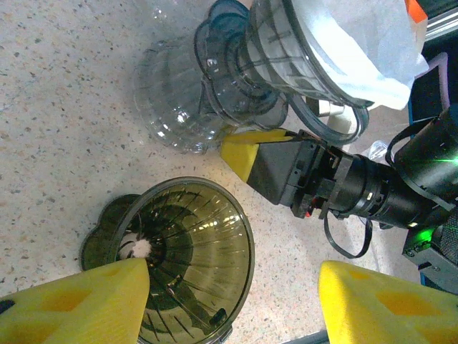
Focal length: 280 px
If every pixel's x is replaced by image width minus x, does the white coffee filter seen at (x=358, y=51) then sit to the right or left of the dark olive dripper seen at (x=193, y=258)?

left

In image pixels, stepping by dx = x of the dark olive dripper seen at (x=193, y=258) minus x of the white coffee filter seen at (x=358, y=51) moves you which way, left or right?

left

